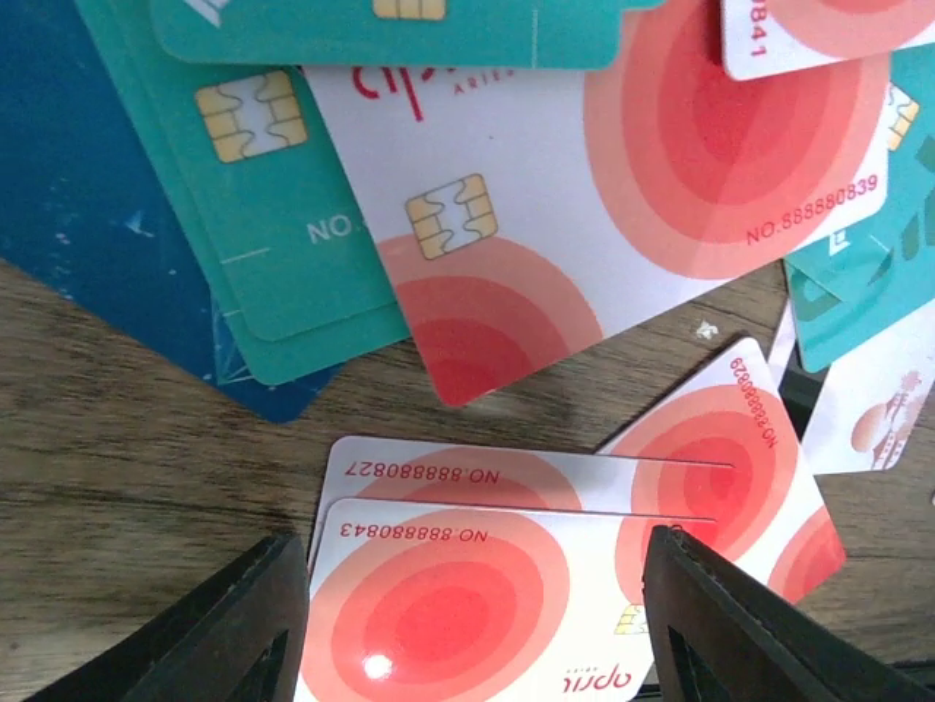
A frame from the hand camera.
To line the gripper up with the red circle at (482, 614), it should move 0.001 m right and 0.021 m down.
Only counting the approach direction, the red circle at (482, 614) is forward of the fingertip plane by 0.008 m.
